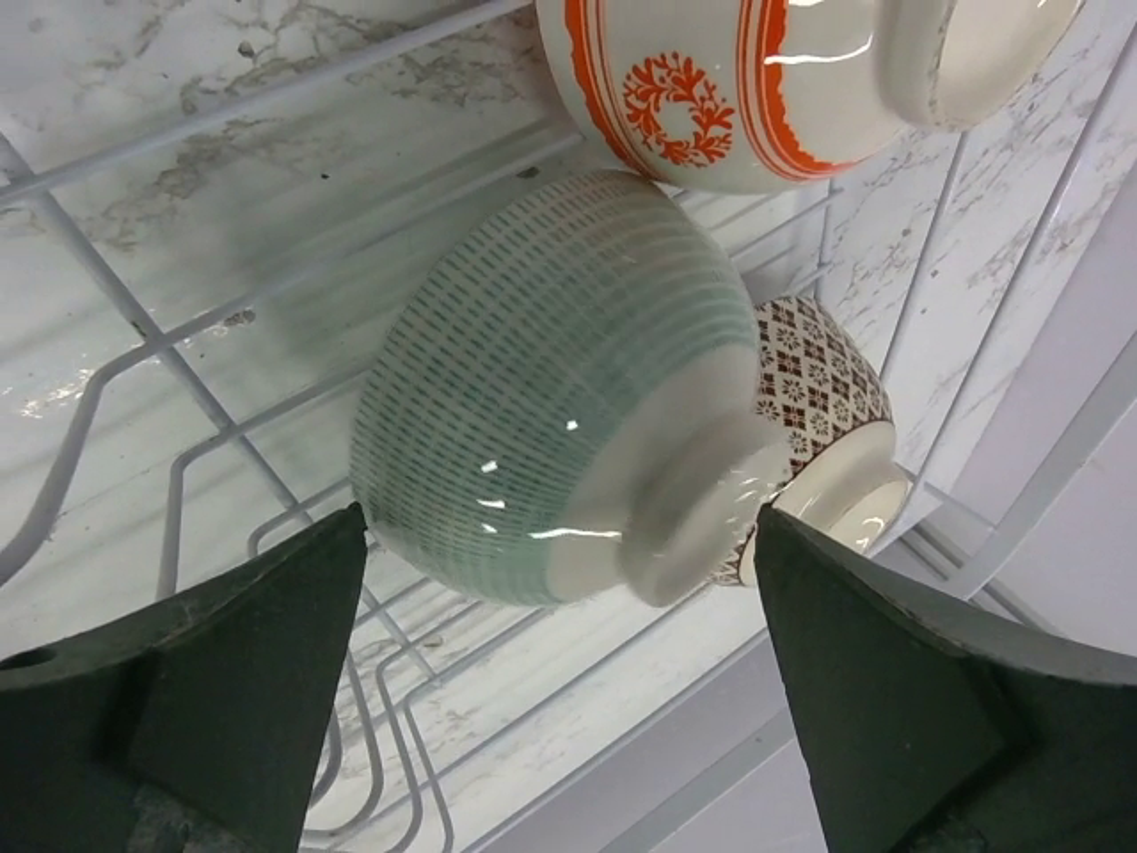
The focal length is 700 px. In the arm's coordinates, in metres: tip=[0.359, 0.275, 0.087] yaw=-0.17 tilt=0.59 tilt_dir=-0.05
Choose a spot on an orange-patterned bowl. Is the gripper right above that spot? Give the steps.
Orange-patterned bowl: pixel (720, 96)
Spot straight below the gripper: (556, 525)
Offset right in the image ≈ 0.046 m
Offset up in the image ≈ 0.075 m
Image right, in the arm's axes = (cos(yaw), sin(yaw)) = (cos(-0.17), sin(-0.17)) = (0.986, -0.169)
Image up, in the arm's axes = (-sin(yaw), cos(yaw)) = (0.169, 0.986)
Move = offset right × image right + offset up × image up = 0.046 × (0.986, -0.169) + 0.075 × (0.169, 0.986) = (0.058, 0.066) m
Goal = tip + move = (0.359, 0.275) + (0.058, 0.066) = (0.417, 0.341) m
Length of the move = √(0.058² + 0.066²) = 0.088 m
Lined up (within 0.02 m)? 0.088 ≥ 0.02, so no
